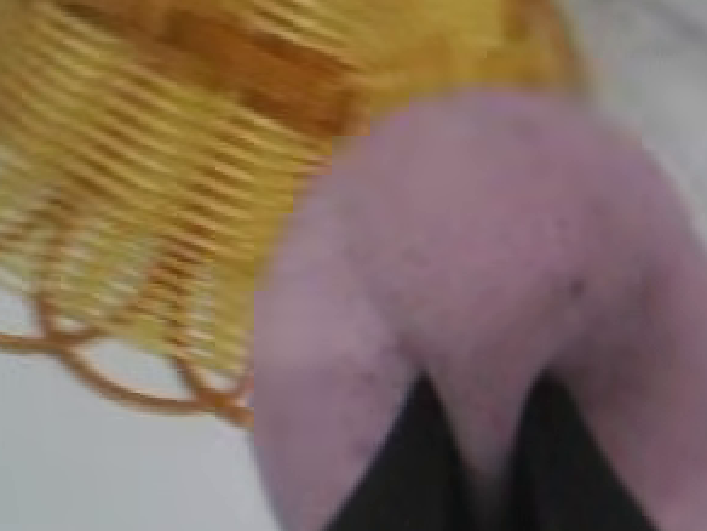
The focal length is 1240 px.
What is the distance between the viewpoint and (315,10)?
0.784ft

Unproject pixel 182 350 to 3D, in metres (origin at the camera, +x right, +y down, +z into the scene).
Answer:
(-0.032, 0.016, 0.247)

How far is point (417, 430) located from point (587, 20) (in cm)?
14.4

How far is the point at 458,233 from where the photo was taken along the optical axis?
0.12 metres

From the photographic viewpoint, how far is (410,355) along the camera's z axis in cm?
12.1

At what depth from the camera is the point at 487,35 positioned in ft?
0.70

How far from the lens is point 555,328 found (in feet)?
0.39

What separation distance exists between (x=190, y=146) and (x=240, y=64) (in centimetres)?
2.0

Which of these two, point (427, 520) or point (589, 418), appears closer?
point (427, 520)

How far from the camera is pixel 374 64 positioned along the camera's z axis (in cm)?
23.7

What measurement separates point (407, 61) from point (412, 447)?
13.7 centimetres

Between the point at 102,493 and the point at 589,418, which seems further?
the point at 102,493

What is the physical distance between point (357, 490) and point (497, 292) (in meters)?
0.03

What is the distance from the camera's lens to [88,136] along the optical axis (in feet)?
0.85

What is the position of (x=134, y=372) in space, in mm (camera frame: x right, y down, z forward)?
(-47, 23, 280)

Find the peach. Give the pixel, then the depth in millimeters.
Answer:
(499, 282), 119 millimeters

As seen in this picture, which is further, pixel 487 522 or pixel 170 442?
pixel 170 442

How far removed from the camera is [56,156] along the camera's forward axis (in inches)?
10.19

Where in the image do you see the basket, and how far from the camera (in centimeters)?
(76, 3), 25.9 centimeters
